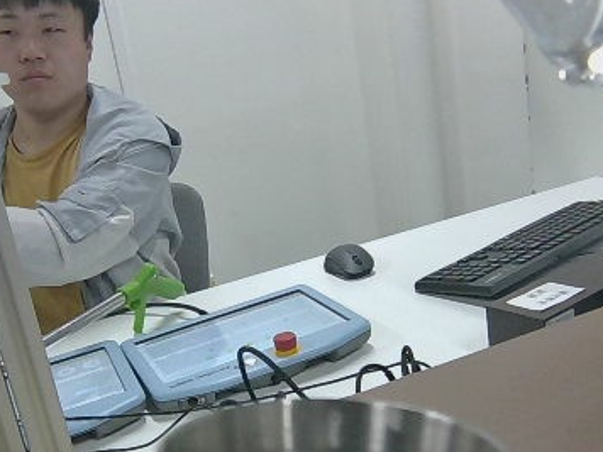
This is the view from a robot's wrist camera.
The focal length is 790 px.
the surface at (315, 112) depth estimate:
2.72 m
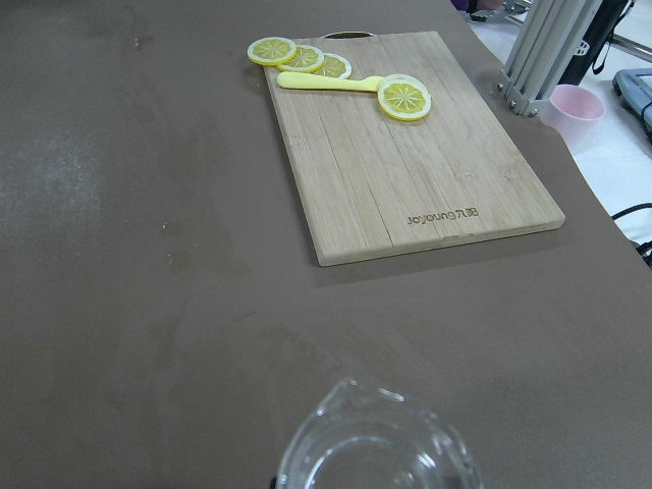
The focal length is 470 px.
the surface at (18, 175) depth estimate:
0.44 m
